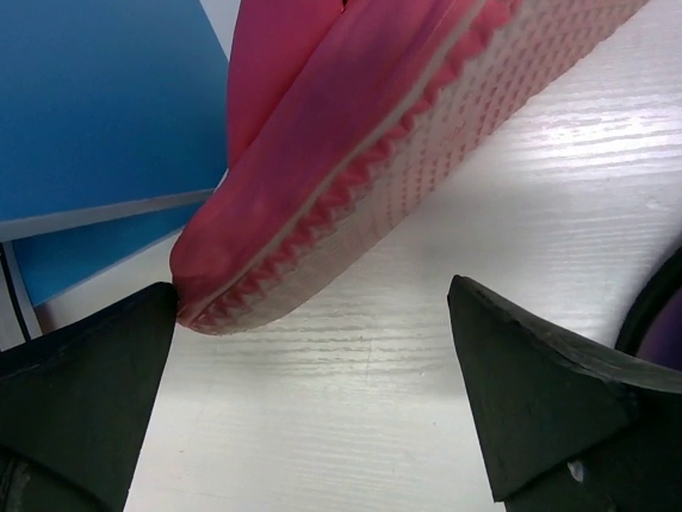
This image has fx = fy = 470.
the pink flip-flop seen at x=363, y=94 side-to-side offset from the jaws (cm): right 1.3
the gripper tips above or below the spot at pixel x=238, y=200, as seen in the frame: below
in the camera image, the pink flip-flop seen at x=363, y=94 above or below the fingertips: above
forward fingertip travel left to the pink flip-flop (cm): 0.6
